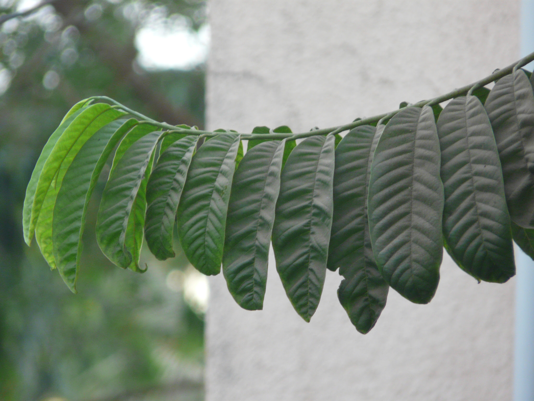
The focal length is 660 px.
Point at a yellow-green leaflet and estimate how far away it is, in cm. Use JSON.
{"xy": [81, 197], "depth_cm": 45.9}
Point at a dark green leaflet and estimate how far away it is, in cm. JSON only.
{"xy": [356, 231], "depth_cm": 41.9}
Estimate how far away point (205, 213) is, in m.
0.44
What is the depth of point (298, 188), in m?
0.43
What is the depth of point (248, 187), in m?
0.45
